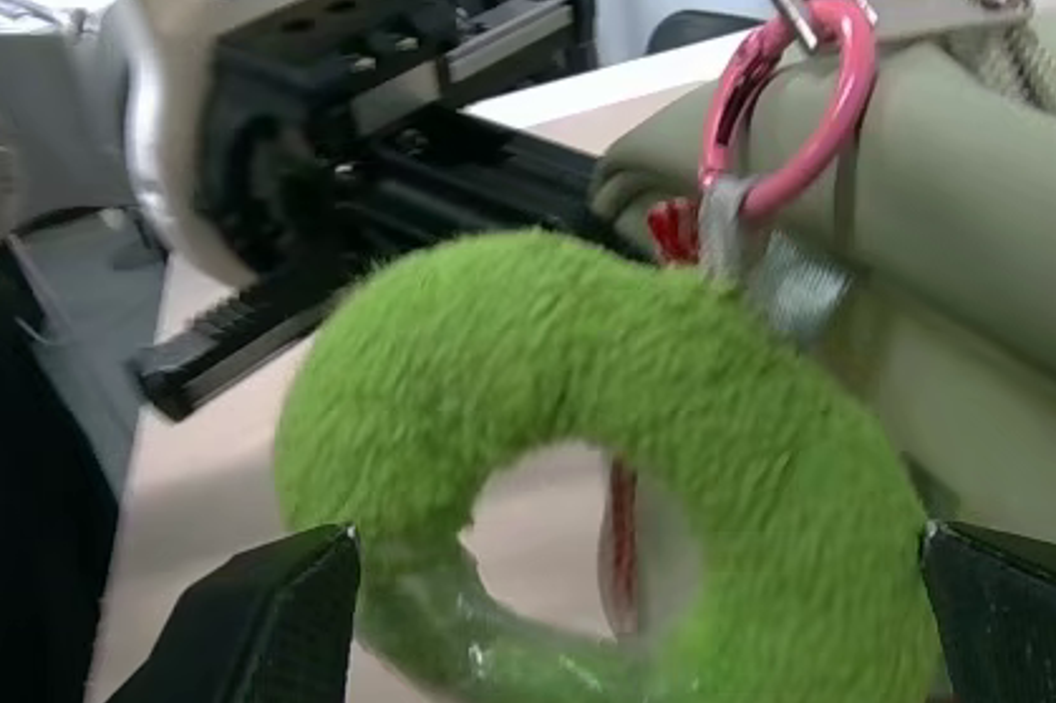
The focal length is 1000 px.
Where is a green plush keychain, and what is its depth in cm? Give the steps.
Pixel: (482, 351)
Edges: (309, 358), (933, 670)
Span in the image = sqrt((933 - 309)^2 + (670 - 358)^2) = 698 px
Actual span ≈ 7.6 cm
Distance = focal length * actual span / span in the image = 1000 * 7.6 / 698 = 10.9 cm
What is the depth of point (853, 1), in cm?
10.3
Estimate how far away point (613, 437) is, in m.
0.106
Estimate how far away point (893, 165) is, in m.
0.099
